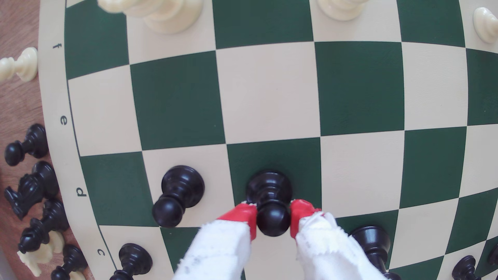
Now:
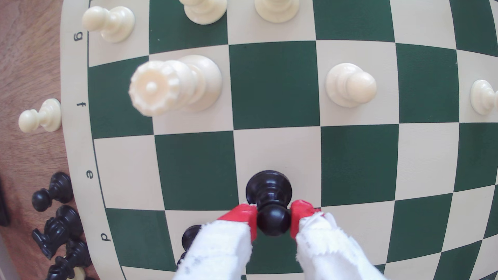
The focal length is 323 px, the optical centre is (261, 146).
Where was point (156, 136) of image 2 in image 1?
[131, 66]
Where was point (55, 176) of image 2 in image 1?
[31, 128]
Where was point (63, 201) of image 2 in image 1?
[38, 156]
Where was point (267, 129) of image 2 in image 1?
[254, 46]
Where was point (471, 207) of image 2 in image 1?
[487, 144]
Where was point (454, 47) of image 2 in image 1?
out of view
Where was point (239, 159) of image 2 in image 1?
[223, 82]
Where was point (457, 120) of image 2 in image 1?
[464, 45]
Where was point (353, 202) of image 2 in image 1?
[358, 130]
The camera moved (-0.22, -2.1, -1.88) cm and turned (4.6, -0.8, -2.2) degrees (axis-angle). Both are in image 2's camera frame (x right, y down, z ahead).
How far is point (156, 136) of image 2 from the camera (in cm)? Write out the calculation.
Match in image 1: (131, 66)
Lens distortion: too large to triangulate
Depth ≈ 14.1 cm
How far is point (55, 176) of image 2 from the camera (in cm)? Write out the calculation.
Match in image 1: (31, 128)
Lens distortion: too large to triangulate
Depth ≈ 14.5 cm
